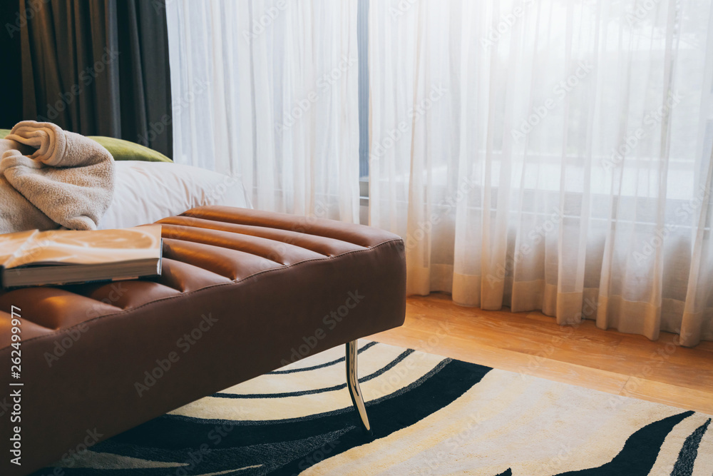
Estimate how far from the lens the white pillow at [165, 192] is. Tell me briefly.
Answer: Looks like 2.0 m.
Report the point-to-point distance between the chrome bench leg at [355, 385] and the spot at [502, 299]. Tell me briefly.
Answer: I get 1.0 m.
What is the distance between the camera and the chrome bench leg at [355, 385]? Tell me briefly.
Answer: Approximately 1.7 m.
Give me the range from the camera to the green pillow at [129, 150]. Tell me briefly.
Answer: About 2.2 m from the camera.
